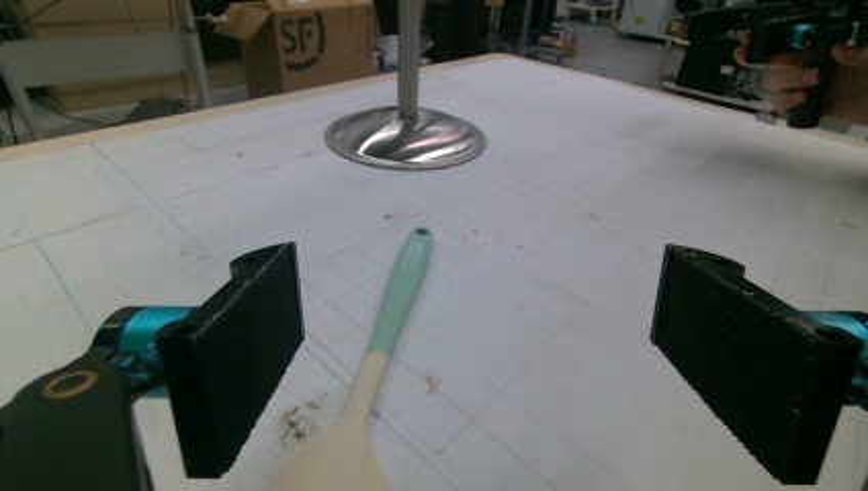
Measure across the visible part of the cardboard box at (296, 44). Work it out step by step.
Physical size ≈ 57.2 cm
Endpoints: (242, 51), (373, 36)
Size in pixels = √((373 − 242)² + (51 − 36)²) = 132 px
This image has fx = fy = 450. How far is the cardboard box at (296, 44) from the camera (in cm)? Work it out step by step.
Distance = focal length × physical size / size in pixels = 450 × 57.2 / 132 = 195.0 cm
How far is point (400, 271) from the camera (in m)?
0.247
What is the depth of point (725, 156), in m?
0.439
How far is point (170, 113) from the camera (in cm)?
204.3
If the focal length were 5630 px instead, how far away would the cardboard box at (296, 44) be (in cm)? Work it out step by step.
Distance = focal length × physical size / size in pixels = 5630 × 57.2 / 132 = 2439.7 cm
